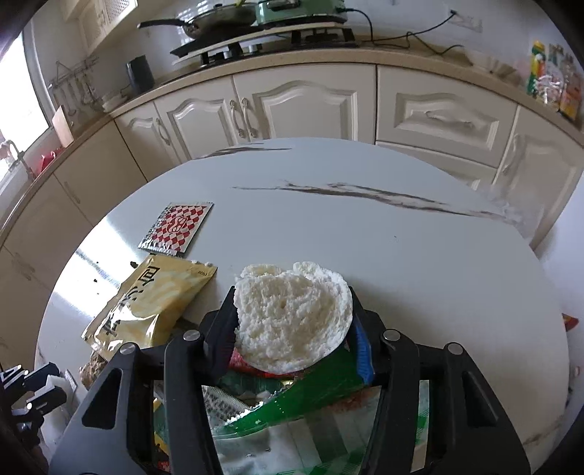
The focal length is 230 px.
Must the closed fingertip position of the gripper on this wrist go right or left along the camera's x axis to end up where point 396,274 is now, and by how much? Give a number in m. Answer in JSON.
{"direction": "right", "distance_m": 0.064}

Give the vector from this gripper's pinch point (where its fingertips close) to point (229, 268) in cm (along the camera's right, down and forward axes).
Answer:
(-4.2, -1.4, 2.0)

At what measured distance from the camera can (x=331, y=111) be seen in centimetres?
51.3

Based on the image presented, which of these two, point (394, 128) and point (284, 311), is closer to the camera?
point (284, 311)

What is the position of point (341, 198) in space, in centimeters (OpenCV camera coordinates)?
(4.1, -3.0, 17.5)

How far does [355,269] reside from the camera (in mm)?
134

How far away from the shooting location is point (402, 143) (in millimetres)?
501

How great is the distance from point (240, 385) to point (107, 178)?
118.8 centimetres

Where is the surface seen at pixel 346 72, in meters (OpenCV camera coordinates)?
(0.132, -0.380, 0.414)

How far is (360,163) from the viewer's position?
0.663 feet

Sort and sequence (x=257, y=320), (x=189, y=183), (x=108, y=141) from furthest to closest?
(x=108, y=141) → (x=189, y=183) → (x=257, y=320)

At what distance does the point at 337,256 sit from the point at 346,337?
60mm

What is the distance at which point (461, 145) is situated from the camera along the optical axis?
16.58 inches

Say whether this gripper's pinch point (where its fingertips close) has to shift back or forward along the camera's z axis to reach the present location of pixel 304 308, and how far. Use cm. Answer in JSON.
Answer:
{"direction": "back", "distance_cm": 3.9}

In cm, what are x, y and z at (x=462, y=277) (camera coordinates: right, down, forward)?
(11.3, 2.8, 11.4)

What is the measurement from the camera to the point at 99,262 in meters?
0.17

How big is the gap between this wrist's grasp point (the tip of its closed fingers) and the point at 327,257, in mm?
35

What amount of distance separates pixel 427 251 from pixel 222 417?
0.513ft

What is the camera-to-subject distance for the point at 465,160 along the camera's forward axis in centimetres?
44.2

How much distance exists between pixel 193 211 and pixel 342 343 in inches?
6.66

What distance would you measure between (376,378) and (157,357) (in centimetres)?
7.9

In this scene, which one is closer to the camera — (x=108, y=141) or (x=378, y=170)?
(x=378, y=170)

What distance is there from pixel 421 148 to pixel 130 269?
63.9cm

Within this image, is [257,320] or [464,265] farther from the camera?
[464,265]

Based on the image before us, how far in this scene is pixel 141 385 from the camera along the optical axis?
0.171 ft

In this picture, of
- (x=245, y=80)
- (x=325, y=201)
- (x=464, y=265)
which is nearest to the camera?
(x=464, y=265)

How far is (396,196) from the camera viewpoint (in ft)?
0.55
